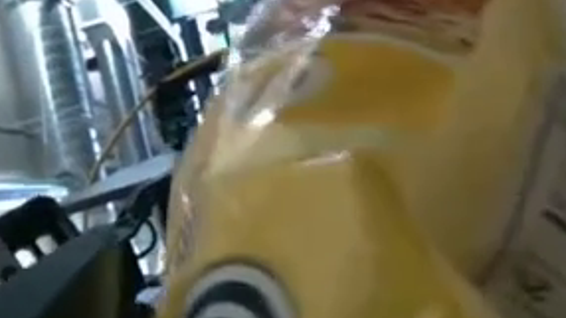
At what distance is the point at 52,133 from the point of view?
169.99 inches

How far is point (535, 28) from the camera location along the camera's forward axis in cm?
8.2

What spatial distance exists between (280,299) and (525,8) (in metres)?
0.048

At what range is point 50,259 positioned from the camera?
88 millimetres

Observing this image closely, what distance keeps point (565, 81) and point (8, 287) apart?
7.5cm

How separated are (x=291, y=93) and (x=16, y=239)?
0.176 m

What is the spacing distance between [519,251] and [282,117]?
0.032m

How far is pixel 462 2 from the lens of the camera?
0.081 meters

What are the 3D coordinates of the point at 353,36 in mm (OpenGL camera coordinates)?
(9, 15, -81)

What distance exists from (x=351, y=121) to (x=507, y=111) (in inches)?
0.76

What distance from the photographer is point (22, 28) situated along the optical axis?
433.8 cm

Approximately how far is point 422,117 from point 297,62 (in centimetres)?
1.7

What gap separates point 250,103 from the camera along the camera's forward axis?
0.082m

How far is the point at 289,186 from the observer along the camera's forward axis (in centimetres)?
7.0

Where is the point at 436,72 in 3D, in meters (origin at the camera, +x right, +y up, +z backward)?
(0.018, 0.010, -0.077)

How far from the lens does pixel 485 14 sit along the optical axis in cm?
8.1

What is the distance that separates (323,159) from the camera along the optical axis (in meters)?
0.069

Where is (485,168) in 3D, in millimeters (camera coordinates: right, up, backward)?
(23, -1, -77)
